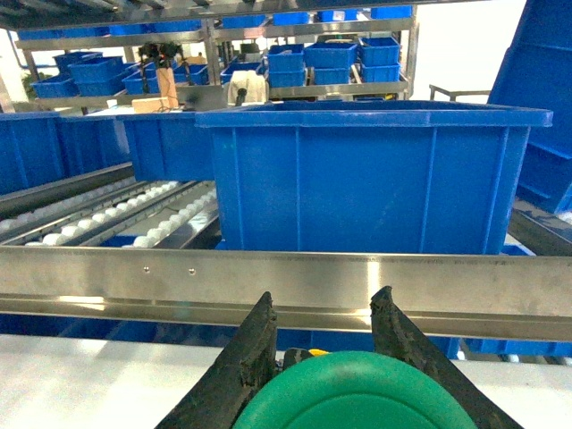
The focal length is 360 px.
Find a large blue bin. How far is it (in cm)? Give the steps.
Location: (366, 178)
Edge pixels: (213, 175), (517, 180)
Size in the image = √((517 − 213)² + (180 − 175)²) = 304 px
Physical size ≈ 31.7 cm
Distance = focal length × physical size ÷ size in the image = 360 × 31.7 ÷ 304 = 37.5 cm
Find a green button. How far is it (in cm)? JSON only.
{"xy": [357, 393], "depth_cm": 6.6}
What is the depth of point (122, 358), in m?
0.499
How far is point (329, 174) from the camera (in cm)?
37.6
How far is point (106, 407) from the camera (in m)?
0.433
